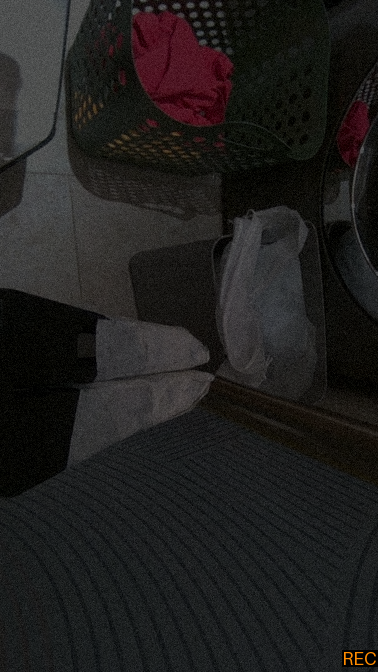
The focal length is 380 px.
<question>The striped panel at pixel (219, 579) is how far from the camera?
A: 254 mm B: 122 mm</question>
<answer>A: 254 mm</answer>
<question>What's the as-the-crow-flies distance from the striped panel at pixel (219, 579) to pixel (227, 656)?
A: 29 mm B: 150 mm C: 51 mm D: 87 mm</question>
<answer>C: 51 mm</answer>
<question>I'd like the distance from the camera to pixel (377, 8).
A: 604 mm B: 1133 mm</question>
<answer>A: 604 mm</answer>
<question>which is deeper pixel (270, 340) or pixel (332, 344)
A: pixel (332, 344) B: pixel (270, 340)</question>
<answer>A: pixel (332, 344)</answer>
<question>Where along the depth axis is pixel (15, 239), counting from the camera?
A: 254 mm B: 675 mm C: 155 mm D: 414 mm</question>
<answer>B: 675 mm</answer>
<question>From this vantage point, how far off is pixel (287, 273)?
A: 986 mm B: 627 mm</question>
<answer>B: 627 mm</answer>
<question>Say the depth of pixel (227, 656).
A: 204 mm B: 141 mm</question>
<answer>A: 204 mm</answer>
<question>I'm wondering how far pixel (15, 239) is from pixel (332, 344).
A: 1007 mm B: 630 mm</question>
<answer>B: 630 mm</answer>
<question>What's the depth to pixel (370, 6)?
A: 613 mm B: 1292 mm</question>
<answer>A: 613 mm</answer>
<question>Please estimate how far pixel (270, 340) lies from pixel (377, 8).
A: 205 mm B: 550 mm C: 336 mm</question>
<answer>B: 550 mm</answer>
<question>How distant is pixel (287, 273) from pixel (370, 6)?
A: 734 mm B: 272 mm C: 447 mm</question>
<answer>C: 447 mm</answer>
